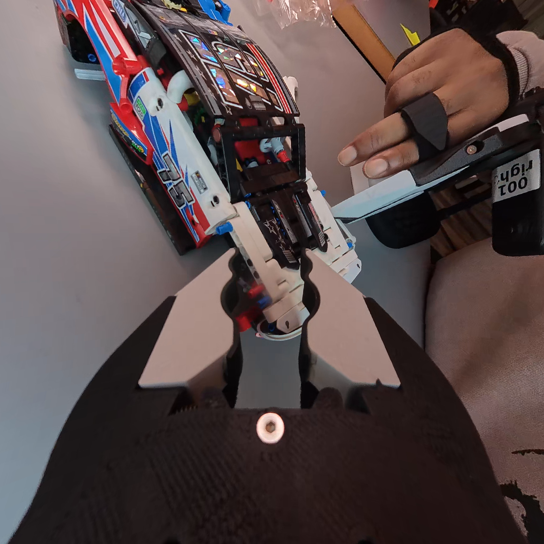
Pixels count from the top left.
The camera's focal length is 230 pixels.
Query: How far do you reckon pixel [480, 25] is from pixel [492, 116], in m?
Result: Just about 4.981 m.
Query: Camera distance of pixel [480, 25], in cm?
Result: About 301.4 cm.
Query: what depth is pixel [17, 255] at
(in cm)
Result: Approximately 11.4 cm.
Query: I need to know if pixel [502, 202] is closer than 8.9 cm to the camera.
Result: No.
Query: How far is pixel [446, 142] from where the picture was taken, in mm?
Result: Around 161 mm.
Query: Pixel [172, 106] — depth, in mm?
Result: Pixel [172, 106] sits about 131 mm away.
